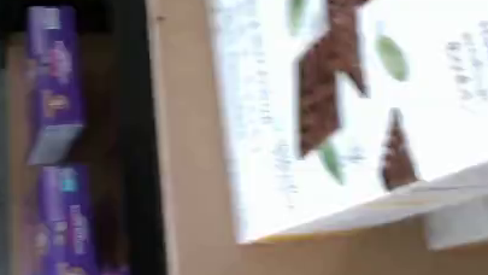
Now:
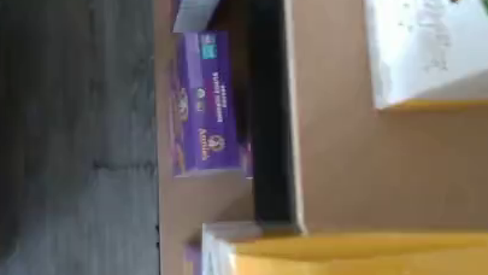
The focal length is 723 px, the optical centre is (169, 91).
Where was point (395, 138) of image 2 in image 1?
[258, 268]
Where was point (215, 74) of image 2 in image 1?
[75, 206]
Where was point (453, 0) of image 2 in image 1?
[300, 157]
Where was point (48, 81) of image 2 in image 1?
out of view
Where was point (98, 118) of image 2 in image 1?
out of view
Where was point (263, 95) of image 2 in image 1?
[141, 234]
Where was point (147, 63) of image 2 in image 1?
[0, 197]
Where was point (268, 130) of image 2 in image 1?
[146, 266]
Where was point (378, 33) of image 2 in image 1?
[240, 179]
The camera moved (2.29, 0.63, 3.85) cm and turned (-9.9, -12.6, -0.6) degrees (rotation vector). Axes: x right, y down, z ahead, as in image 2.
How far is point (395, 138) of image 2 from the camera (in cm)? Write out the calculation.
Same point in image 1: (258, 268)
Lens distortion: small
Without the rotation = (258, 268) rotated by (9.9, 12.6, 0.6) degrees = (421, 147)
Disparity in x = 421 − 395 = 26 px
Pixels from centre = 421 − 169 = 252 px
Depth = (focal length × move right − pixels from centre × move ahead) / disparity = (723 × 2.29 − 252 × 3.85) / 26 = (1655.67 − 970.2) / 26 = 685.47 / 26 = 26.4 cm
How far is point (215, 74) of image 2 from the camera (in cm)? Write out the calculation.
Same point in image 1: (75, 206)
Lens distortion: small
Without the rotation = (75, 206) rotated by (9.9, 12.6, 0.6) degrees = (235, 79)
Disparity in x = 235 − 215 = 20 px
Pixels from centre = 235 − 169 = 66 px
Depth = (focal length × move right − pixels from centre × move ahead) / disparity = (723 × 2.29 − 66 × 3.85) / 20 = (1655.67 − 254.1) / 20 = 1401.57 / 20 = 70.1 cm
